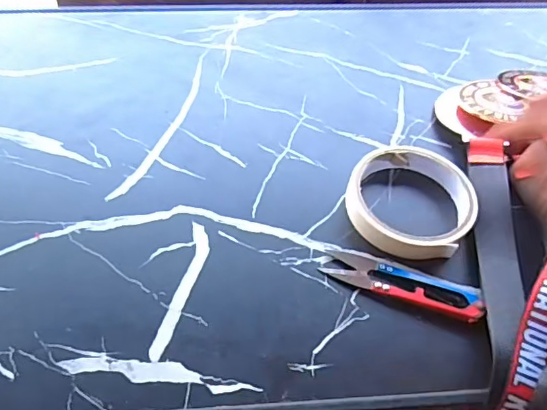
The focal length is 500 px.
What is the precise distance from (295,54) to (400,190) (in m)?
0.171

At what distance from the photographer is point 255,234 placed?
0.349m

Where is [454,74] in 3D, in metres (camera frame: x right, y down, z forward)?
(0.165, -0.119, 0.473)

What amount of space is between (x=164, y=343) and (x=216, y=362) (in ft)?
0.109

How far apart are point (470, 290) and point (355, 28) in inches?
11.56

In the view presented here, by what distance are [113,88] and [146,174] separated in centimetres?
10.3

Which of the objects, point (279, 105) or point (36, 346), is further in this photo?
point (279, 105)

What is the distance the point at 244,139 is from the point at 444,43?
234 mm

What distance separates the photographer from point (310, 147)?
403mm

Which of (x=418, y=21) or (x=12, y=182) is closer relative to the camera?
(x=12, y=182)

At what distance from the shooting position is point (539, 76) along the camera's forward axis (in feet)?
1.512

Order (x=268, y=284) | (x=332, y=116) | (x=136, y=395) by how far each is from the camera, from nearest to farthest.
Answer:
(x=136, y=395) < (x=268, y=284) < (x=332, y=116)

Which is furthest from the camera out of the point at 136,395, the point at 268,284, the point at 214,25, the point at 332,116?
the point at 214,25

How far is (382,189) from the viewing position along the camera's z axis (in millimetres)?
383

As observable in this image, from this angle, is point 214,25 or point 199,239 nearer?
point 199,239

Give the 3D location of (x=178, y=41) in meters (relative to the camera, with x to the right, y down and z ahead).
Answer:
(-0.090, -0.153, 0.470)

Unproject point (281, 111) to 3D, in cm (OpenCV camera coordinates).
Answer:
(0.6, -7.9, 42.5)

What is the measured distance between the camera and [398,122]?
1.411 feet

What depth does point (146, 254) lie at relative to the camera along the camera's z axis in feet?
1.088

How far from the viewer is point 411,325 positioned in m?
0.320

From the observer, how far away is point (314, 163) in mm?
393

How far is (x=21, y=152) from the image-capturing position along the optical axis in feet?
1.225
